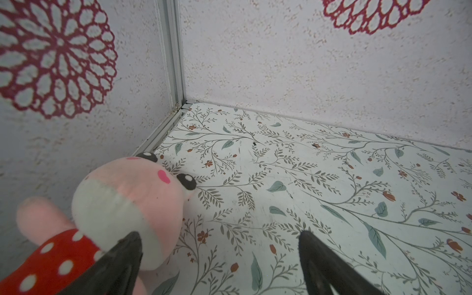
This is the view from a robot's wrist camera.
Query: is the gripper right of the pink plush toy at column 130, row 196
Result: Yep
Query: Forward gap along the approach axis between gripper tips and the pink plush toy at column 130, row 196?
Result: About 50 millimeters
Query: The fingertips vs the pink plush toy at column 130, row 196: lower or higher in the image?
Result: Lower
